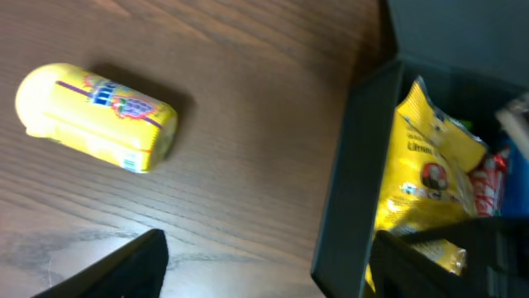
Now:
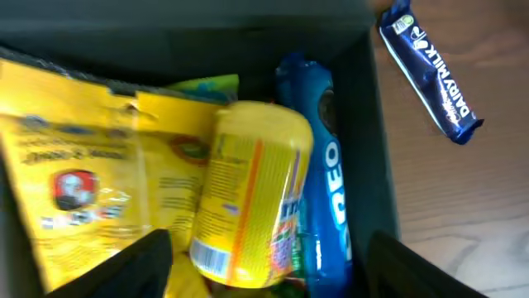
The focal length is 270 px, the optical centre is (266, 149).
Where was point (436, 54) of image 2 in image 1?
out of view
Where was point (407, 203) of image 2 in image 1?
out of view
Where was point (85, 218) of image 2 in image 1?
[438, 196]
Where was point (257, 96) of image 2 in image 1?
hidden
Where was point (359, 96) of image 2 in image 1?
out of view
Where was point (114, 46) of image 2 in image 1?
[442, 84]
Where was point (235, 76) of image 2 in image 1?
[471, 123]
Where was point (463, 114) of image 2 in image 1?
out of view
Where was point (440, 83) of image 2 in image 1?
out of view
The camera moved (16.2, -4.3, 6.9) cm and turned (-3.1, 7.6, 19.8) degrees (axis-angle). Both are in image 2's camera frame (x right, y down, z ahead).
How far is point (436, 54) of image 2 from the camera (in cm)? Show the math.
In image 1: out of view, so can't triangulate
Estimated depth: about 23.8 cm
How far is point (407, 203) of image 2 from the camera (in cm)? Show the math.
In image 1: out of view, so can't triangulate
Estimated depth: about 25.1 cm
